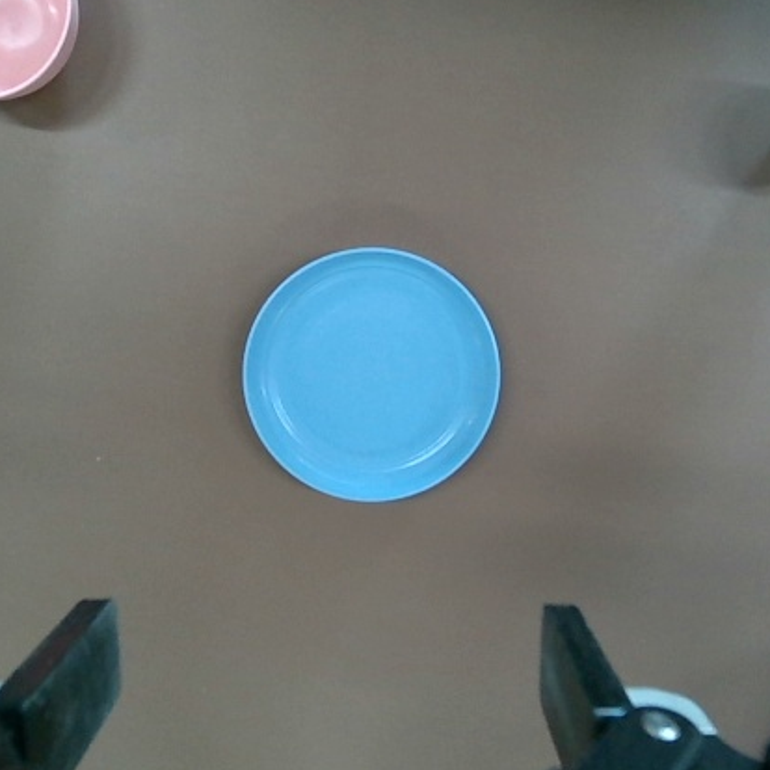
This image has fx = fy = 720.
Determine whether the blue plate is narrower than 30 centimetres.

Yes

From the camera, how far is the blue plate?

Approximately 57.4 centimetres

